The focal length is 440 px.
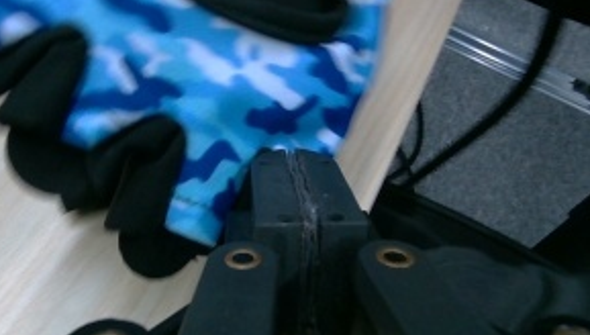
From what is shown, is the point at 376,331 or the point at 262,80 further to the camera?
the point at 262,80

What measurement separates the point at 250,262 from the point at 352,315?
0.022 metres

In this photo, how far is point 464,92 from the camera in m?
1.216

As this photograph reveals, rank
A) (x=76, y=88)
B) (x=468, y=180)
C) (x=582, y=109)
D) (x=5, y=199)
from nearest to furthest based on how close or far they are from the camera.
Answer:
(x=76, y=88)
(x=5, y=199)
(x=468, y=180)
(x=582, y=109)

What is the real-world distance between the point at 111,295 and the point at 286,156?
0.240 feet

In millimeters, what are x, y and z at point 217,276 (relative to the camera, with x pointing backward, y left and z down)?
(-64, 11, 16)

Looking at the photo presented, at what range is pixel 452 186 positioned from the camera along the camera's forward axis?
1.096 m

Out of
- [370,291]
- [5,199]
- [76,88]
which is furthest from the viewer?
[5,199]

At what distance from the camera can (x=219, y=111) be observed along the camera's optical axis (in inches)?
3.89

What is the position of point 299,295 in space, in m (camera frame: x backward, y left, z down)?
(-0.079, 0.000, 0.023)

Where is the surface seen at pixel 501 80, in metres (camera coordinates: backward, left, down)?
(-1.273, -0.567, -0.242)

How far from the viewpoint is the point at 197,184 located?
98mm

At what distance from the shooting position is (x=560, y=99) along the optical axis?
1.330 meters

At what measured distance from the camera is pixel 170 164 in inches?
3.71

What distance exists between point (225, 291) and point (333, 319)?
0.089 ft

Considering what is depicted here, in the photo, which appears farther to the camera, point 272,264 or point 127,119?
point 127,119

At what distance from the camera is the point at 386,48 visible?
0.201 metres

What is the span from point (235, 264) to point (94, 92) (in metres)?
0.050

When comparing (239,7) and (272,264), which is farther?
(239,7)

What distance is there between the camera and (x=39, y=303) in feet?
0.398

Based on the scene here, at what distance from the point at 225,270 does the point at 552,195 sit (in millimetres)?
1271

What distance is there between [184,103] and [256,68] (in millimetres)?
19

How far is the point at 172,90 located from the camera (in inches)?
3.72
